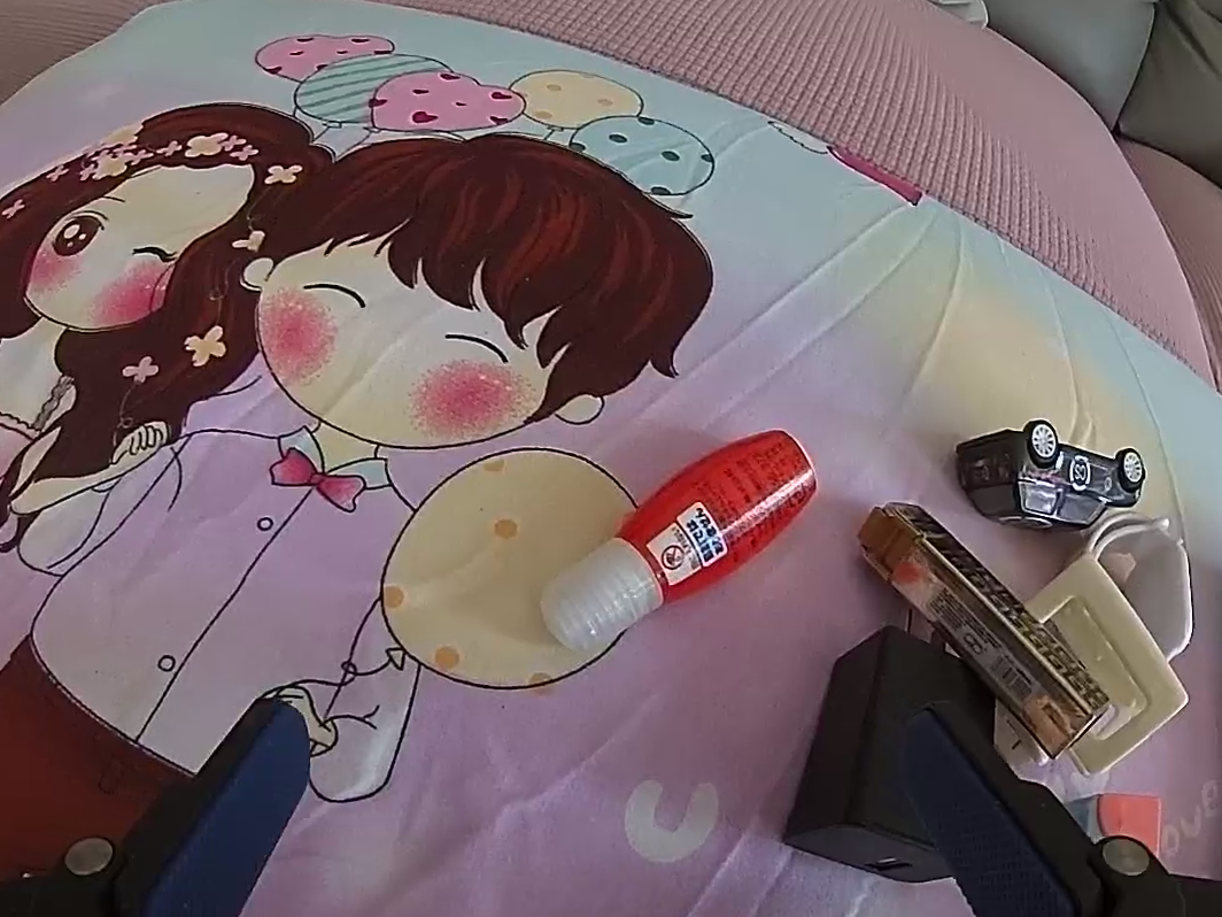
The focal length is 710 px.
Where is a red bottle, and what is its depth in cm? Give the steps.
Position in the image: (734, 500)
Edge pixels: (647, 500), (709, 584)
Size in pixels = √((709 − 647)² + (584 − 500)²) = 104 px
Physical size ≈ 2.5 cm
Distance from the camera = focal length × physical size ÷ size in pixels = 710 × 2.5 ÷ 104 = 17.1 cm
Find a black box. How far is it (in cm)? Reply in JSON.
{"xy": [856, 817], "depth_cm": 12.7}
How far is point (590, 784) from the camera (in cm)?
14.8
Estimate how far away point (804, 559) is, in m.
0.183
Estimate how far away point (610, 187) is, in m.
0.240
